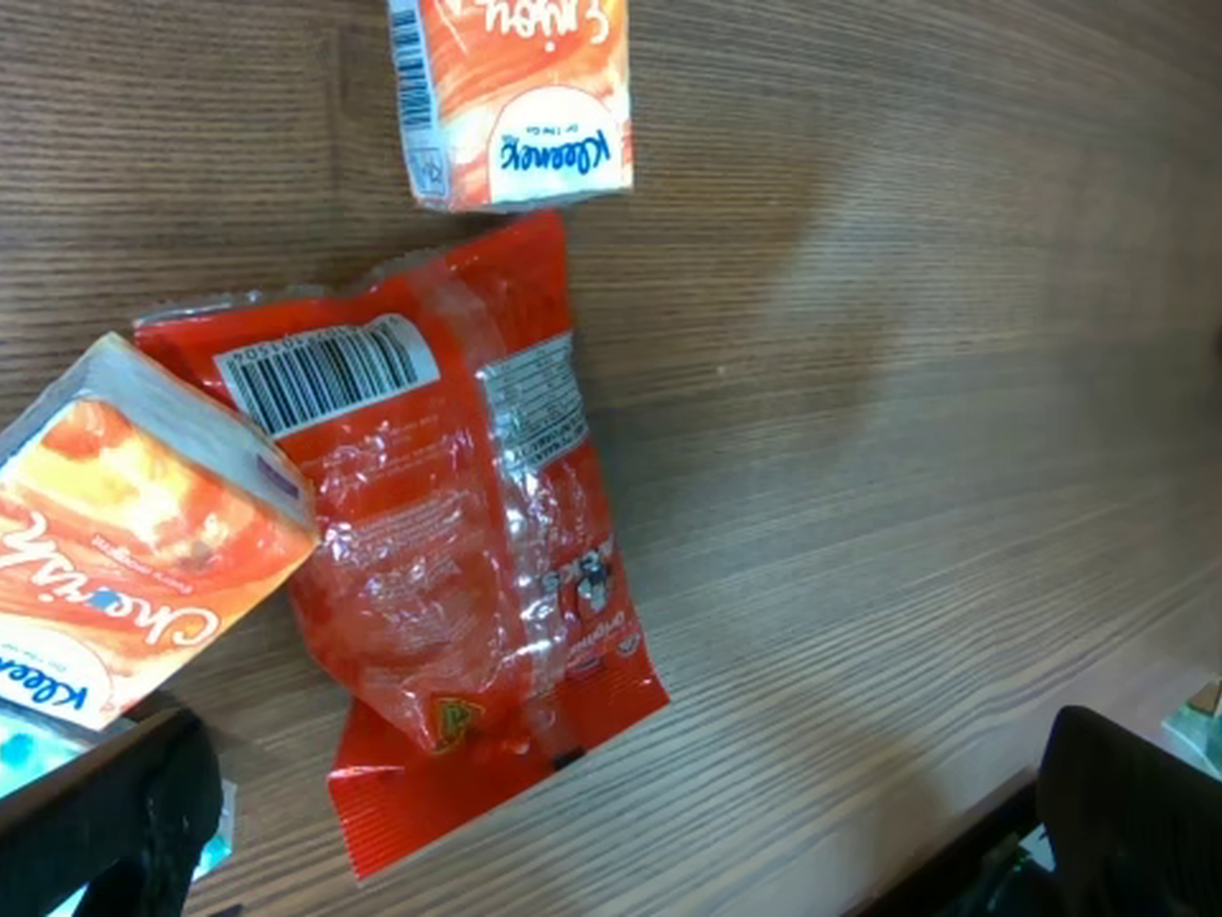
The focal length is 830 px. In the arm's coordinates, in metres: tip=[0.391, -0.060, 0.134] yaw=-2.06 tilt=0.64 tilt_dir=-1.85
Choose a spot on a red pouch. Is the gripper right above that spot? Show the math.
Red pouch: at (406, 380)
Going straight down, the gripper lands at: (323, 476)
Error right in the picture: about 0.022 m
Error up in the picture: about 0.018 m
Picture right, in the arm's axes = (cos(yaw), sin(yaw)) = (cos(-2.06), sin(-2.06)) = (-0.470, -0.883)
Picture up, in the arm's axes = (-sin(yaw), cos(yaw)) = (0.883, -0.470)
Move = error right * picture right + error up * picture up = 0.022 * (-0.470, -0.883) + 0.018 * (0.883, -0.470) = (0.006, -0.028) m
New position = tip + move = (0.391, -0.060) + (0.006, -0.028) = (0.397, -0.088) m
Distance to move = sqrt(0.006^2 + (-0.028)^2) = 0.029 m
Lined up (within 0.02 m)? 0.029 >= 0.02, so no
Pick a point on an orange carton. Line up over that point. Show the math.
Orange carton: at (115, 531)
Going straight down, the gripper lands at: (323, 476)
Error right in the picture: about -0.041 m
Error up in the picture: about 0.000 m
Picture right, in the arm's axes = (cos(yaw), sin(yaw)) = (cos(-2.06), sin(-2.06)) = (-0.470, -0.883)
Picture up, in the arm's axes = (-sin(yaw), cos(yaw)) = (0.883, -0.470)
Move = error right * picture right + error up * picture up = -0.041 * (-0.470, -0.883) + 0.000 * (0.883, -0.470) = (0.019, 0.036) m
New position = tip + move = (0.391, -0.060) + (0.019, 0.036) = (0.410, -0.024) m
Distance to move = sqrt(0.019^2 + 0.036^2) = 0.041 m
Lined up to begin with (within 0.02 m)? 0.041 >= 0.02, so no
